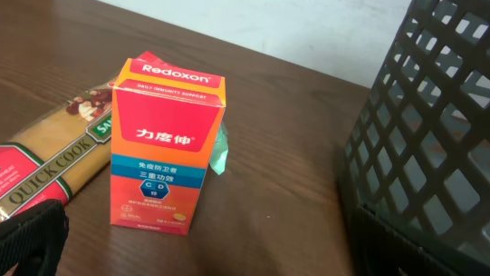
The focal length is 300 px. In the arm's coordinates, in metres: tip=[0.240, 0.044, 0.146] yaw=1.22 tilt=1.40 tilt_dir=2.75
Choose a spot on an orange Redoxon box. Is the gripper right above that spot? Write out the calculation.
Orange Redoxon box: pixel (168, 145)
Spot straight below the gripper: below the image
Gap right in the image ≈ -0.016 m
Gap up in the image ≈ 0.089 m
Image right, in the arm's axes = (cos(yaw), sin(yaw)) = (cos(1.22), sin(1.22)) = (0.344, 0.939)
Image up, in the arm's axes = (-sin(yaw), cos(yaw)) = (-0.939, 0.344)
Move = gap right × image right + gap up × image up = -0.016 × (0.344, 0.939) + 0.089 × (-0.939, 0.344) = (-0.089, 0.016) m
Goal = tip + move = (0.240, 0.044) + (-0.089, 0.016) = (0.151, 0.060) m
Distance to move = √((-0.089)² + 0.016²) = 0.090 m
Lined up (within 0.02 m)? 0.090 ≥ 0.02, so no
